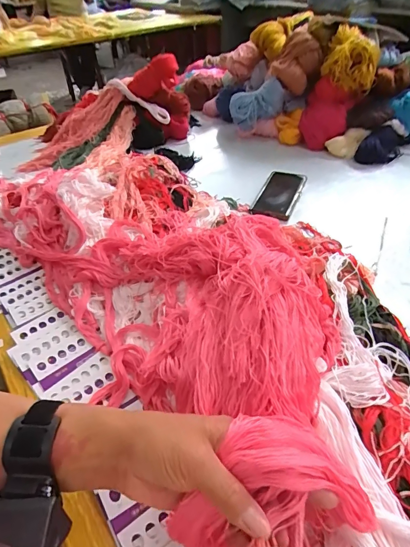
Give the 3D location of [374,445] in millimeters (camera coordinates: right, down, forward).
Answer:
(146, 149, 310)

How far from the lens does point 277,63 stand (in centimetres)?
86.2

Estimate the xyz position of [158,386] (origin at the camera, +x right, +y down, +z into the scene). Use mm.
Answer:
(-51, 123, 381)

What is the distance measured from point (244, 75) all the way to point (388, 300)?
785mm

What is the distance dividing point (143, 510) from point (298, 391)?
174 millimetres

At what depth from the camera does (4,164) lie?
904 millimetres

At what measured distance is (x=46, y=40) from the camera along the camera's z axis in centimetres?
193.8

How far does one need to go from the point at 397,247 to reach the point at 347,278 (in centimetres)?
16.6

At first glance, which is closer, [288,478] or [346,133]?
[288,478]

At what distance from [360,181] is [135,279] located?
549 millimetres

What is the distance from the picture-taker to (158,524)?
0.30 meters

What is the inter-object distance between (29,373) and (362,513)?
0.37 meters

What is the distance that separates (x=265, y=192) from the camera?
70.5 centimetres

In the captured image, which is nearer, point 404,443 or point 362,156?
point 404,443

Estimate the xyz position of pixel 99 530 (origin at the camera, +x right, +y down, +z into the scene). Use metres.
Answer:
(-0.092, 0.224, 0.299)

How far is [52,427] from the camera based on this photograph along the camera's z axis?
258 mm

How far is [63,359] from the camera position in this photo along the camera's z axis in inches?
16.92

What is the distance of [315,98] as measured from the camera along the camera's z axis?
847mm

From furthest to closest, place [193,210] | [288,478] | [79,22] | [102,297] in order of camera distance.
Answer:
[79,22], [193,210], [102,297], [288,478]

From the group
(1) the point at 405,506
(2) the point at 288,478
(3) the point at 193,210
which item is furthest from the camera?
(3) the point at 193,210

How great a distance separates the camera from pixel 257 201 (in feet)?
2.27

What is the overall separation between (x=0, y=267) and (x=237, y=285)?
0.41m

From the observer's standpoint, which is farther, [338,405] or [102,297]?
[102,297]
